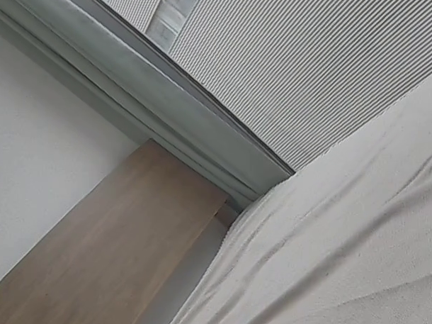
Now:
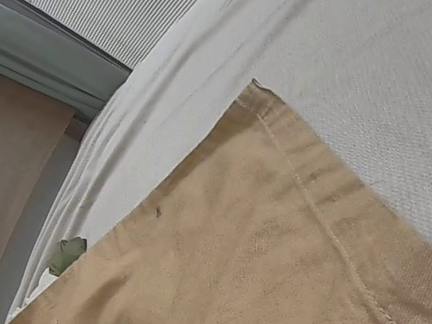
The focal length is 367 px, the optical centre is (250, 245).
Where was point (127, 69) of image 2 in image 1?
[288, 169]
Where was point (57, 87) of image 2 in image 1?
[215, 172]
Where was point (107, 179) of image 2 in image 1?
[272, 316]
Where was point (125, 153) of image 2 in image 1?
[299, 299]
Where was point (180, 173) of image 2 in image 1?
out of view
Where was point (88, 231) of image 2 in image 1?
out of view
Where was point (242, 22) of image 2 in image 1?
out of view
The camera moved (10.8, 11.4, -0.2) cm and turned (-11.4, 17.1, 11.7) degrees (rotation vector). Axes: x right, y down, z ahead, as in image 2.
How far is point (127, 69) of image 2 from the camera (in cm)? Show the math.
Match in image 1: (288, 169)
Lens distortion: too large to triangulate
Depth by eye: about 119.2 cm
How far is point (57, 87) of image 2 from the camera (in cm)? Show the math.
Match in image 1: (215, 172)
Lens distortion: too large to triangulate
Depth by eye: about 115.9 cm
